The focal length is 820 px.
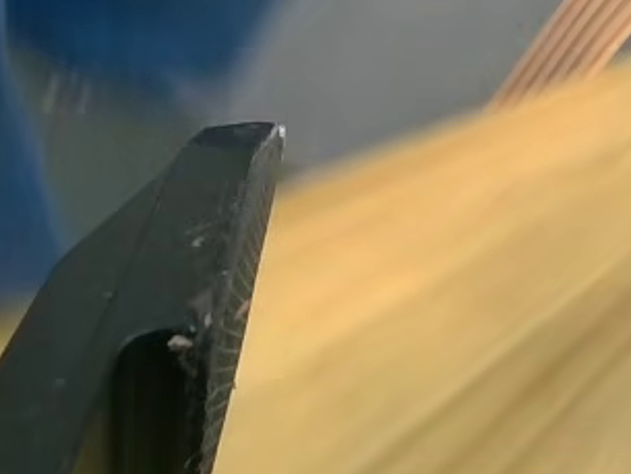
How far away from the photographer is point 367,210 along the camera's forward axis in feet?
1.313

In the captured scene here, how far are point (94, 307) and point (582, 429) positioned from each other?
12.02 inches

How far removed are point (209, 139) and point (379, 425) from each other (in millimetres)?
252

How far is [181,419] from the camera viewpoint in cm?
6.8

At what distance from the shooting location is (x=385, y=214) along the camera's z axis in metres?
0.400

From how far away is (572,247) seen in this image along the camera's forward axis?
407 millimetres

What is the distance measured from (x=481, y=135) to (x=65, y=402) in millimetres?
417

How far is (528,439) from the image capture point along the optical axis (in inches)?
12.94

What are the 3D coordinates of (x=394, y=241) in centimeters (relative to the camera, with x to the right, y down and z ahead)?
(3.8, 0.1, 38.9)

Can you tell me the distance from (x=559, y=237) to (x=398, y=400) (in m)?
0.136

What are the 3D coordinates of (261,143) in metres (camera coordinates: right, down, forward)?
(-0.006, -0.010, 0.088)

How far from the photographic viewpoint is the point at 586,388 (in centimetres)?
34.9

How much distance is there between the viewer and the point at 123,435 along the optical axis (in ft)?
0.217

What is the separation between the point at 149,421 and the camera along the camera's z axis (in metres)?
0.068

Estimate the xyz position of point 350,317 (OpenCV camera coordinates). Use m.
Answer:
(0.016, 0.034, 0.356)

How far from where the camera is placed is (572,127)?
481 millimetres

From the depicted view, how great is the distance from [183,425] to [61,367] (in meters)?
0.011

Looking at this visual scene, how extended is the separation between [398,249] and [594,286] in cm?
9.8
